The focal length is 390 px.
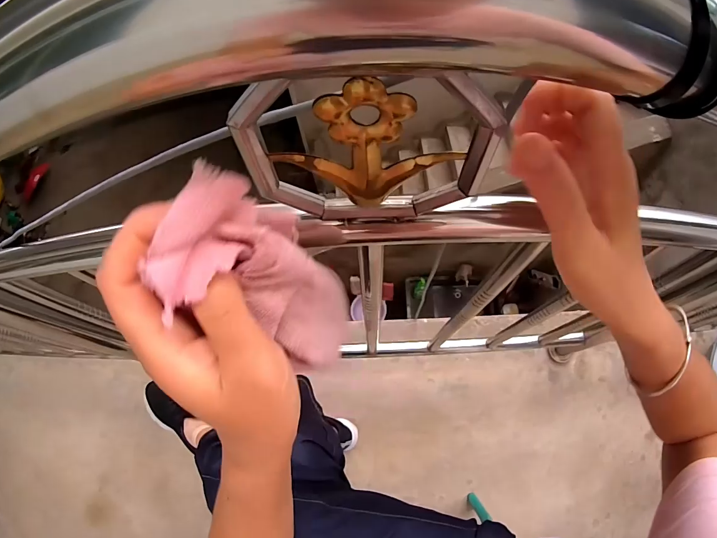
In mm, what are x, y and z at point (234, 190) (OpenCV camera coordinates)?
(-42, -28, 126)

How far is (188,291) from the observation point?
0.417 ft

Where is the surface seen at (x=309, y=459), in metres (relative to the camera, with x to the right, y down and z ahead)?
(-0.058, 0.235, 0.435)

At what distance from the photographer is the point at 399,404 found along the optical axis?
3.014 ft

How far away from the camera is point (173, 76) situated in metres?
0.09

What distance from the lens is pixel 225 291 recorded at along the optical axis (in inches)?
5.36

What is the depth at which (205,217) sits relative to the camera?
0.12m

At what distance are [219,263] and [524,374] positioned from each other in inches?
38.06

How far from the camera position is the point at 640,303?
0.16 metres

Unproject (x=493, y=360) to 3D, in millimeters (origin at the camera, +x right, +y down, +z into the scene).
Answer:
(353, 228, 934)

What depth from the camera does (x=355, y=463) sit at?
2.778ft

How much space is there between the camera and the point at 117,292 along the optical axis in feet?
0.40

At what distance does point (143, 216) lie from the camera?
120 mm
